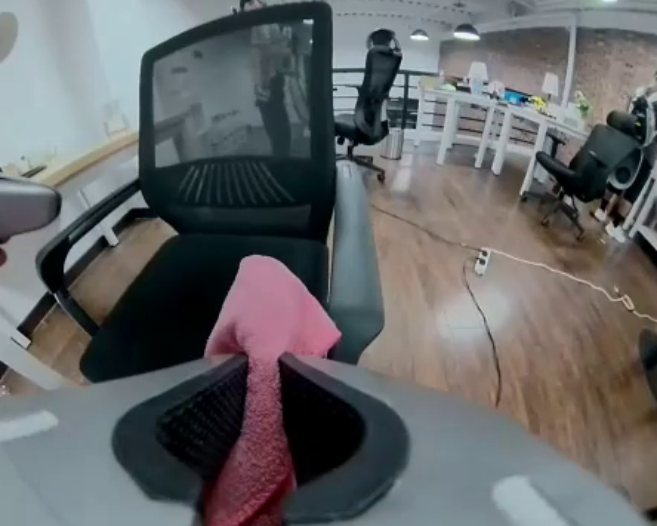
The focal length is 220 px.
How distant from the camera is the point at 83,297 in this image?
0.806 meters

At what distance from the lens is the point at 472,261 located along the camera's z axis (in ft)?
4.013

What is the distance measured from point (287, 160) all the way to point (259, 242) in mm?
233

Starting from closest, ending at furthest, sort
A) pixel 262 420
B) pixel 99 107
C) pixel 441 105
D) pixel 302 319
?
pixel 262 420 → pixel 302 319 → pixel 99 107 → pixel 441 105

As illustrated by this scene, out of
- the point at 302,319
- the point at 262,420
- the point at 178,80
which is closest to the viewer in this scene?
the point at 262,420

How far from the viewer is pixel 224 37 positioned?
0.307m

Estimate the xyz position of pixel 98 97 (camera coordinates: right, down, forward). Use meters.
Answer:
(-1.375, -1.053, 0.693)

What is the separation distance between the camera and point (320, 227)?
1.690 feet

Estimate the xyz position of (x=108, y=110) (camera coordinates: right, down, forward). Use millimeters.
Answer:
(-838, -614, 489)

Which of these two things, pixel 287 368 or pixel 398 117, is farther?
pixel 398 117

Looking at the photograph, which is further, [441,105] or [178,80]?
[441,105]

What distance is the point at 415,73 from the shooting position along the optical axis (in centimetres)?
254.0

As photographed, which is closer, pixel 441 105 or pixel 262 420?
pixel 262 420

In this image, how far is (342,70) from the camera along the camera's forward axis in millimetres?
2488

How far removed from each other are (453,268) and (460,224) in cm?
48.6

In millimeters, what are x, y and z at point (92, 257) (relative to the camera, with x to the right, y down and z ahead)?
(-1574, -5, 987)

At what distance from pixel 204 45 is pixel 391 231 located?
1.288 meters

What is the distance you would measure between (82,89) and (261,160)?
1.654 m

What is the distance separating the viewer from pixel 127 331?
0.341 meters

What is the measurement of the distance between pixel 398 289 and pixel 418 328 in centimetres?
20.6

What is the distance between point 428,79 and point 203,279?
306.3 centimetres

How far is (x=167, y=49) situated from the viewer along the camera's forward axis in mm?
302

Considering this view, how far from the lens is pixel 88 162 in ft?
0.976
